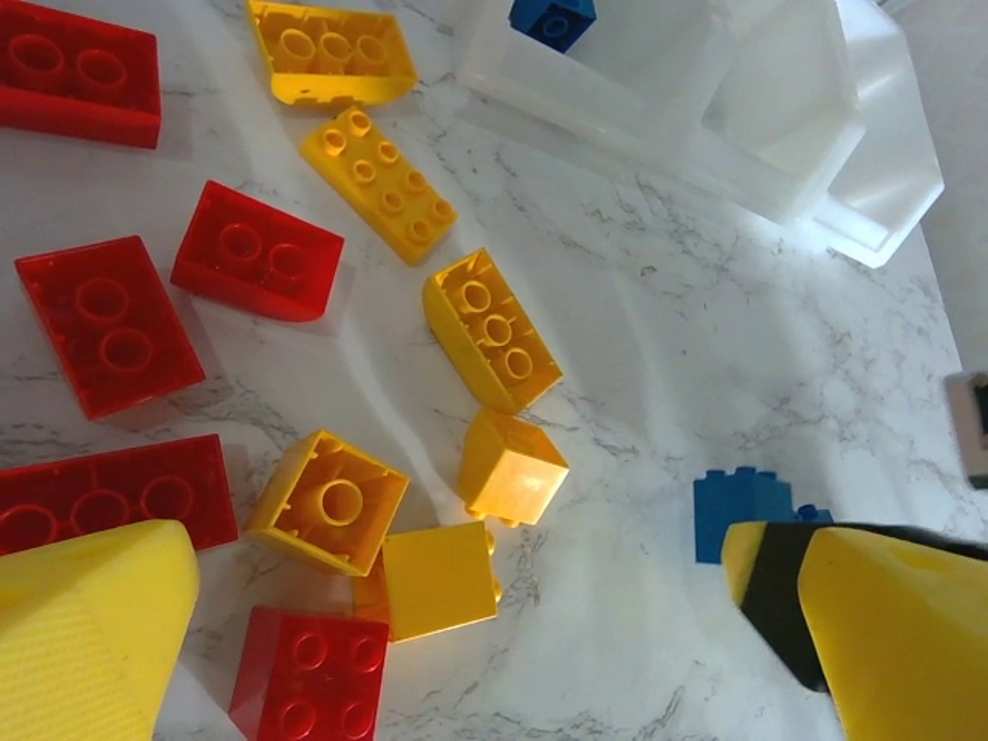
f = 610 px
If the long red lego located at (249,255) is nudged a bit to the right in the camera view, does the horizontal gap between it and the blue lego located at (749,494) shrink?

Yes.

If the image were spun half a turn in its own plane, would the blue lego located at (749,494) lie to the right or left of the long red lego located at (249,255)?

Left.

